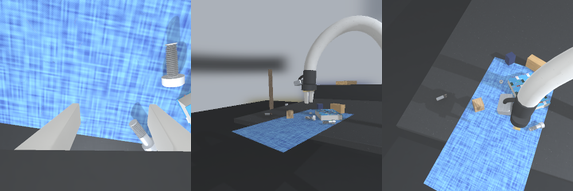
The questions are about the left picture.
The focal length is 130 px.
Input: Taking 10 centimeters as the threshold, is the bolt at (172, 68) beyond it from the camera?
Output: Yes.
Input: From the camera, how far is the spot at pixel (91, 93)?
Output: Around 21.7 centimeters.
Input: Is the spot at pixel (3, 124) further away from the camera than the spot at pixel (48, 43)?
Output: Yes.
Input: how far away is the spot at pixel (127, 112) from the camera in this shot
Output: Around 21.9 centimeters.
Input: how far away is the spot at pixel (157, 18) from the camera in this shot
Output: Around 16.8 centimeters.
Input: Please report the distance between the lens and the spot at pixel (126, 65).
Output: Around 19.5 centimeters.
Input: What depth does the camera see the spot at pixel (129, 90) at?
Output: Around 20.6 centimeters.
